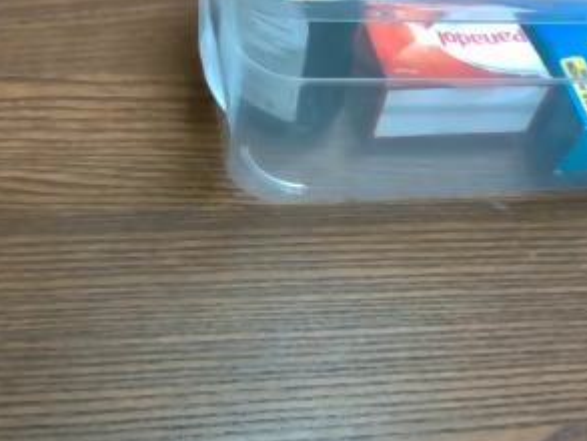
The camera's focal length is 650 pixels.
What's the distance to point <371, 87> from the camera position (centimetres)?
~20.2 cm
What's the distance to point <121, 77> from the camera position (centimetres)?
~27.3 cm
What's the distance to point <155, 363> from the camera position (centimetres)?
~20.3 cm
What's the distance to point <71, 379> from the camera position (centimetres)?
~19.5 cm
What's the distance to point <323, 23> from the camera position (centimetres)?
~17.8 cm
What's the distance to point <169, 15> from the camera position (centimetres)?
~30.1 cm
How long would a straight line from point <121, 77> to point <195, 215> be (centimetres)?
~7.7 cm
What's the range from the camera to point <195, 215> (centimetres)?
~23.9 cm
